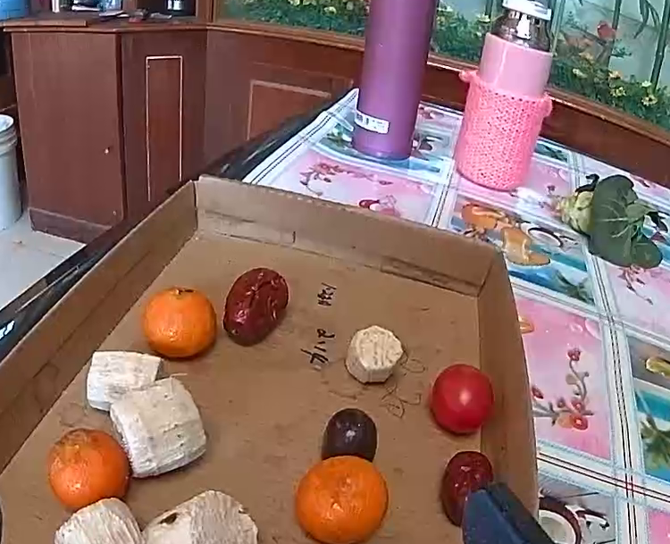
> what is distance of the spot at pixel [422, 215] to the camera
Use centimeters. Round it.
Around 45 centimetres
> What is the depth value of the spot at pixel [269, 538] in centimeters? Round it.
Around 18 centimetres
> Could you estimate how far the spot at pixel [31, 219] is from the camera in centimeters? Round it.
Around 168 centimetres
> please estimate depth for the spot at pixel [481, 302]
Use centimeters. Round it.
Around 34 centimetres
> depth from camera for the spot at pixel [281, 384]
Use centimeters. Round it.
Around 25 centimetres
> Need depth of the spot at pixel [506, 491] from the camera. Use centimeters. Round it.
Around 10 centimetres
